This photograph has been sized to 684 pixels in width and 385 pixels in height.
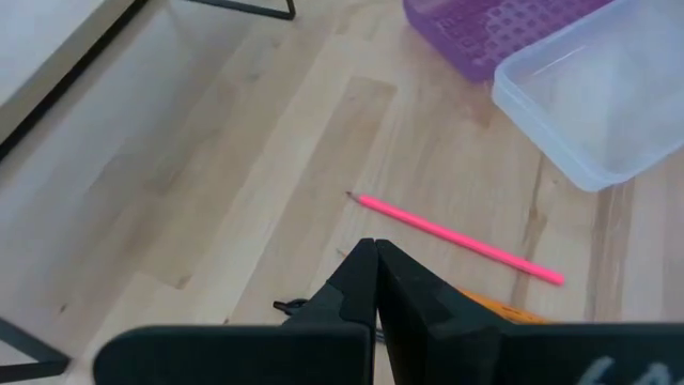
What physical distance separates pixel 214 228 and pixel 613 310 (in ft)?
0.995

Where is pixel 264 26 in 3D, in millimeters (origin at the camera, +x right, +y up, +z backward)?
(-92, 194, -396)

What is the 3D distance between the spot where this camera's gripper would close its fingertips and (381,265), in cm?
2.2

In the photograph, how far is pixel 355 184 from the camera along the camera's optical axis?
29.5 centimetres

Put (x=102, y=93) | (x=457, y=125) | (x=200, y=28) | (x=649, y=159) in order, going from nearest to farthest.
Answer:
(x=649, y=159), (x=457, y=125), (x=102, y=93), (x=200, y=28)

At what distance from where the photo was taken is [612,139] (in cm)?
28.8

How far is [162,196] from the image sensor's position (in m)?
0.308

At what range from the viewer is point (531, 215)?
0.269 metres

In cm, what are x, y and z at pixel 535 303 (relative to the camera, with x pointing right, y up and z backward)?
(13.4, -7.6, -24.1)

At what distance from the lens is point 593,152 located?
28.4 cm

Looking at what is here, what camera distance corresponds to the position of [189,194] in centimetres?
30.6

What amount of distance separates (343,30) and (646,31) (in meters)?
0.299

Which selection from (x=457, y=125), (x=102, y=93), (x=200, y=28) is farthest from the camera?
(x=200, y=28)

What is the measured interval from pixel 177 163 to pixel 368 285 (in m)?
0.300

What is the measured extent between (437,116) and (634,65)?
19.0 centimetres

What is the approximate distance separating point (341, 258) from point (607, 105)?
0.886 feet

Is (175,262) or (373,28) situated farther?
(373,28)

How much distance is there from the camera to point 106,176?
0.323 m

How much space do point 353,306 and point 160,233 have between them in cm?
27.6

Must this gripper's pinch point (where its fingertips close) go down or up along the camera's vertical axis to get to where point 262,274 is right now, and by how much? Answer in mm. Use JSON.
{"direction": "down", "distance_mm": 42}

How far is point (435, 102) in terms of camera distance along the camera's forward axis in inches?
12.80

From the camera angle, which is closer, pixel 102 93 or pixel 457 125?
pixel 457 125

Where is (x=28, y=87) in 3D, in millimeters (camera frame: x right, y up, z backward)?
(-165, 56, -178)

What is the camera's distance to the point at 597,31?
330mm

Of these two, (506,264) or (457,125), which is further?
(457,125)

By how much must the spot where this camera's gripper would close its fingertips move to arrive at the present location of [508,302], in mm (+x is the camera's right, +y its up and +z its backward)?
(105, -56, -134)

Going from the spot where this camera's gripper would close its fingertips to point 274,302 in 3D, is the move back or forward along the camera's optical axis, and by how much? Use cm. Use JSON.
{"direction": "forward", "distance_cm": 14.7}
